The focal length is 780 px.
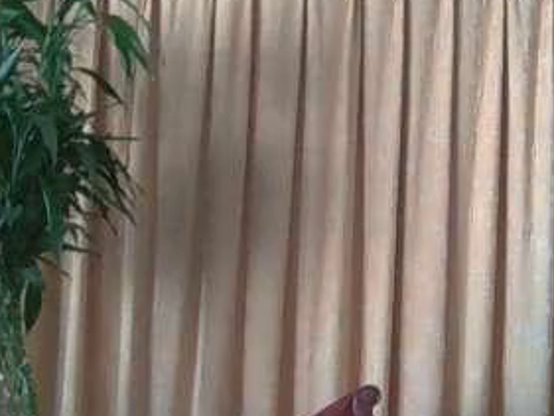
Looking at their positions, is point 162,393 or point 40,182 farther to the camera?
point 162,393

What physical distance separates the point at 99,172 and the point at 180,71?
710 millimetres

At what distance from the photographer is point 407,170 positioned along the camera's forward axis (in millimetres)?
2681

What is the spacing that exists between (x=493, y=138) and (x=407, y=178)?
0.326 metres

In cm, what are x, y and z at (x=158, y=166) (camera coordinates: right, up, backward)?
(-41.2, 14.1, -279.6)

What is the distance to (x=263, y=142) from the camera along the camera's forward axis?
2.766 metres

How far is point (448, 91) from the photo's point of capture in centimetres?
269.9

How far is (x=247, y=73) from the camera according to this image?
280.7 cm

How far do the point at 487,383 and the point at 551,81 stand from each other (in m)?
1.054

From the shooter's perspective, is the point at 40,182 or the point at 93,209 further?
the point at 93,209

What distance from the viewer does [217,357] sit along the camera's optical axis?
8.820ft

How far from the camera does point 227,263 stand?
8.932 feet

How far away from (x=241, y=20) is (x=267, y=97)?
0.294m

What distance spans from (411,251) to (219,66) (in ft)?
3.087

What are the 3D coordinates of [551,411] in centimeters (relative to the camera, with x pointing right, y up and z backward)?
(89.9, -66.4, -244.5)

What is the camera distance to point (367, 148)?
2716 mm

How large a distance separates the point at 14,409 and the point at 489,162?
1.682m

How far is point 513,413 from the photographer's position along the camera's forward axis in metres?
2.506

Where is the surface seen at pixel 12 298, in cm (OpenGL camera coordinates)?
(-70.7, -24.7, -212.1)

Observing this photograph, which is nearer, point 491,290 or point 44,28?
point 44,28

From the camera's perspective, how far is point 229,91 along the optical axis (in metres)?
2.806
